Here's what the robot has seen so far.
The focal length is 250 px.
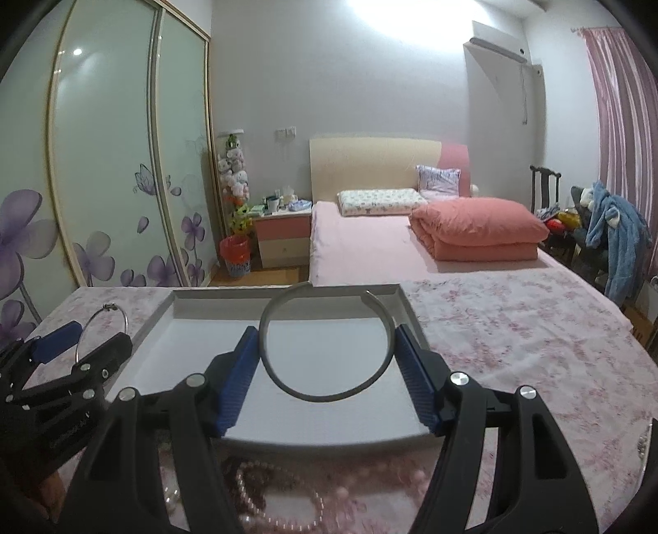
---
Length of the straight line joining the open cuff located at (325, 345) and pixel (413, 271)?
0.866 metres
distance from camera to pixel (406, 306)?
0.289 metres
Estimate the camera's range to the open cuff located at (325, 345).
0.273 metres
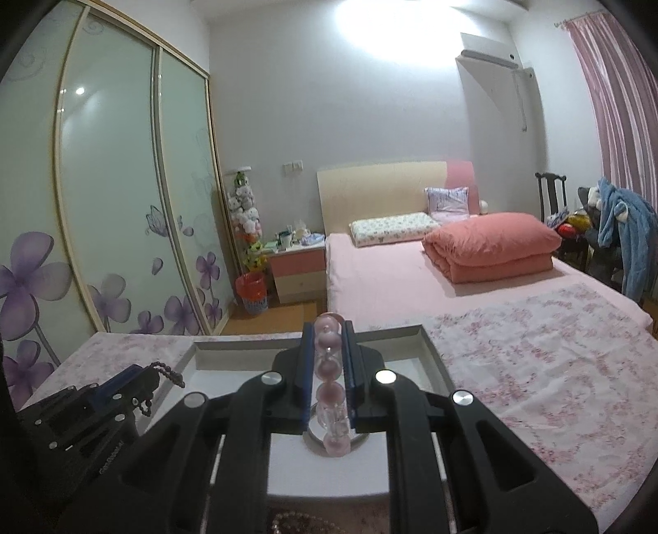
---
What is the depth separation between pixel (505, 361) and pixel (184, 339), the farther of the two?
0.155 metres
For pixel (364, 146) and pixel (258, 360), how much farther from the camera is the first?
1.692 metres
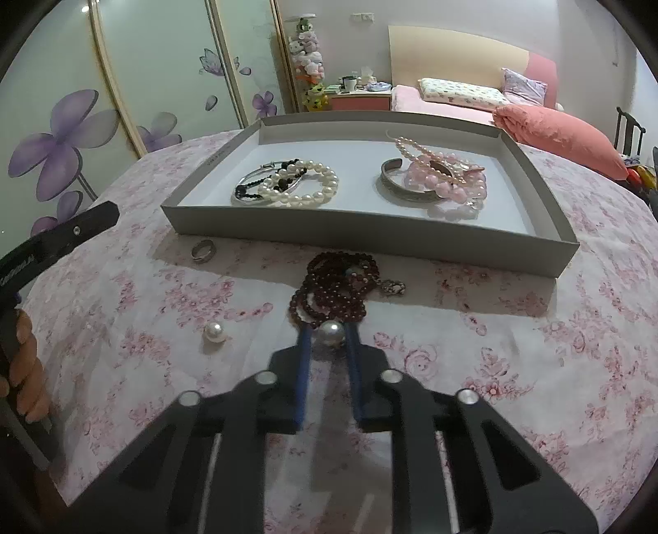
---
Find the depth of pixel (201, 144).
0.387 metres
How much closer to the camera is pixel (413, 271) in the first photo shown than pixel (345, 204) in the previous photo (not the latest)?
1.057 metres
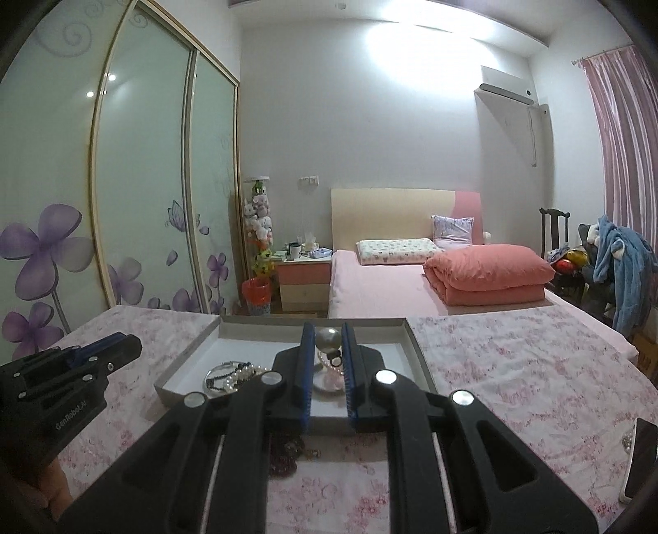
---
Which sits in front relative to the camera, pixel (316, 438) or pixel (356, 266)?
Pixel (316, 438)
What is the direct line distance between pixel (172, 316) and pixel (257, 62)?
2.693 metres
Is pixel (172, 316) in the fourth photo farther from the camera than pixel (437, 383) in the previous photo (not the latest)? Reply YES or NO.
YES
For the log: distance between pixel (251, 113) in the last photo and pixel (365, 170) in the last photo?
1.262 metres
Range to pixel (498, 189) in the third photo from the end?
2.076 metres
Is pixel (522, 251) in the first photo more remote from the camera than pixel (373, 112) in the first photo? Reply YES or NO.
NO
